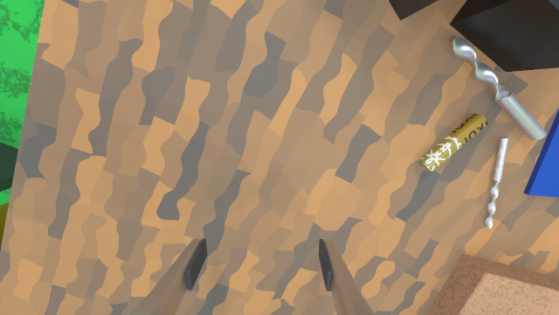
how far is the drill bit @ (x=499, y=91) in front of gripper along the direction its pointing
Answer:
0.033 metres
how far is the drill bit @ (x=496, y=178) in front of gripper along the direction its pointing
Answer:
0.037 metres
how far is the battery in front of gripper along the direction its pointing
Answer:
0.030 metres
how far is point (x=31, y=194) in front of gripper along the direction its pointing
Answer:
0.027 metres
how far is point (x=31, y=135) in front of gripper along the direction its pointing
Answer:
0.027 metres
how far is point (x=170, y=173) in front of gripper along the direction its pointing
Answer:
0.031 metres
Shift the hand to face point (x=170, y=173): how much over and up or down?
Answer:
0.064 metres to the left / 0.033 metres up
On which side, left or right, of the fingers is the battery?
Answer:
Right
